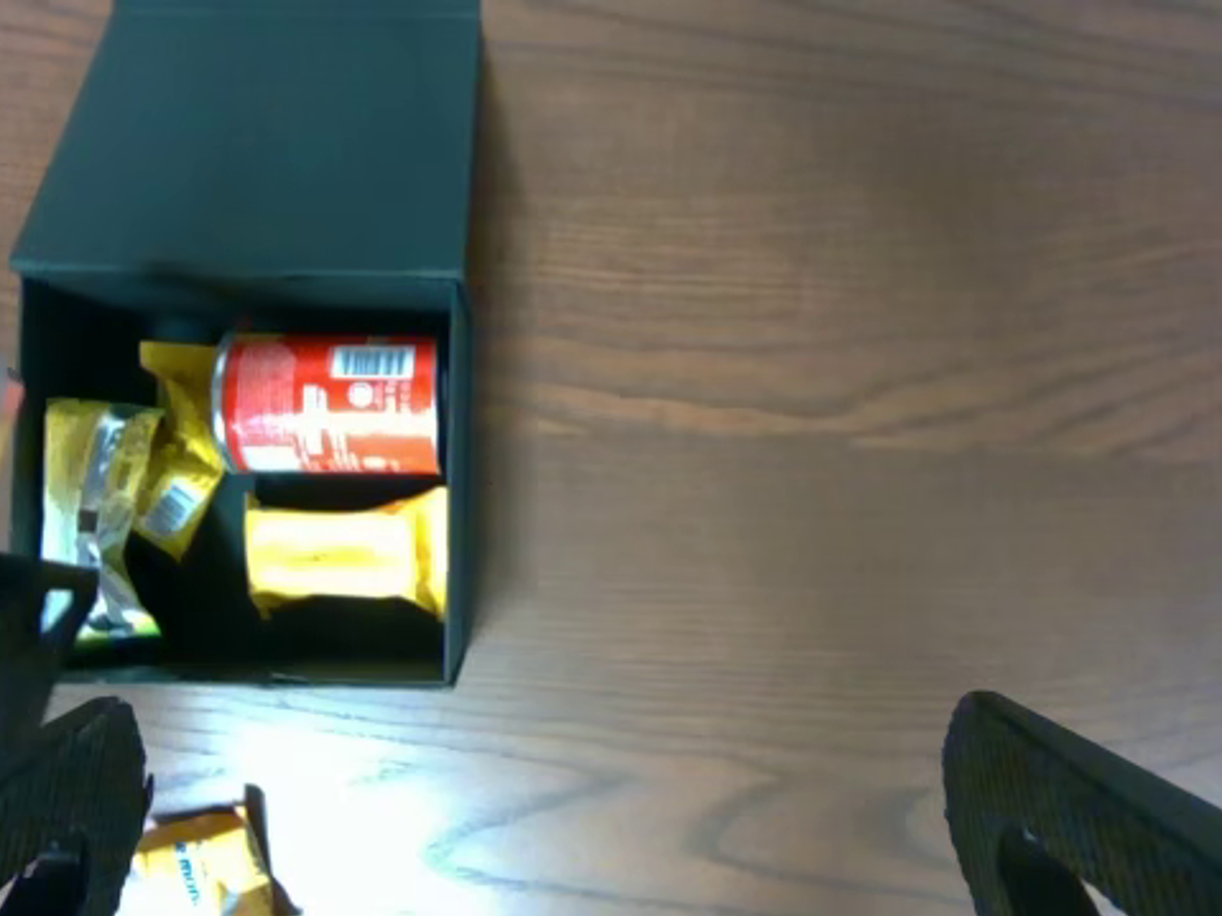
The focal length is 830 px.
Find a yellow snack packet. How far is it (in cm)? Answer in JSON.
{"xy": [371, 552], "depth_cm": 40.0}
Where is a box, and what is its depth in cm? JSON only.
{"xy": [251, 200], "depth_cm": 38.1}
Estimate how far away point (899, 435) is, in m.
0.444
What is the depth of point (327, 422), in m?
0.372
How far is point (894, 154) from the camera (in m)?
0.451
